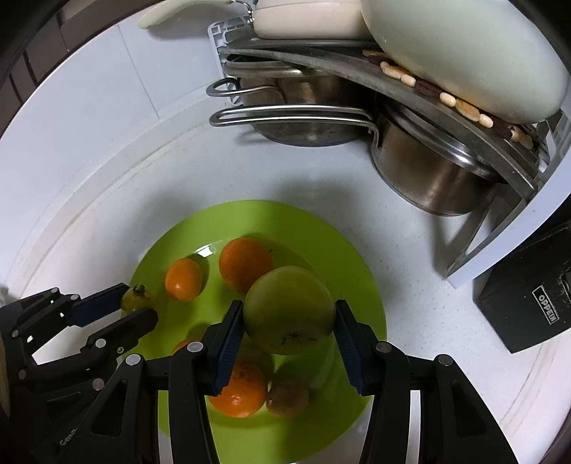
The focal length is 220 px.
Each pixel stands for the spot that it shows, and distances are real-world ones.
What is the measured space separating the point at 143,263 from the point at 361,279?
19.2 centimetres

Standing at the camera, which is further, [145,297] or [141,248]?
[141,248]

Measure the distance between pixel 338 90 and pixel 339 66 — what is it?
7.3 cm

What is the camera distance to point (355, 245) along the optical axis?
18.6 centimetres

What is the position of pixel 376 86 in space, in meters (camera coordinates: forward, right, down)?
(0.102, 0.054, -0.098)

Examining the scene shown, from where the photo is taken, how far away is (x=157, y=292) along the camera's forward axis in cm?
17.0

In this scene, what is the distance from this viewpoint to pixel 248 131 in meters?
0.28

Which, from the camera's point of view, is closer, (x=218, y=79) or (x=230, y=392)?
(x=230, y=392)

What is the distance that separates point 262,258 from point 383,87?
0.14 metres

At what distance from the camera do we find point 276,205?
0.19 meters

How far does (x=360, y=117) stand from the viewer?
0.595 feet

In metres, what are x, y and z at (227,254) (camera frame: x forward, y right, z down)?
(0.148, -0.042, 0.006)

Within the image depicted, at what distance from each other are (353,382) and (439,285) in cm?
14.0

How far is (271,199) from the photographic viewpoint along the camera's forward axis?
219 mm

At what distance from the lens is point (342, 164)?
23.5 cm

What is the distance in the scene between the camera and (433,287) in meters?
0.16

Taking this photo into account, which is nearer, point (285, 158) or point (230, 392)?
point (230, 392)

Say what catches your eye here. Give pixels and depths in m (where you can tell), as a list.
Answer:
- black knife block (529, 296)
- large green round fruit (288, 308): 0.095 m
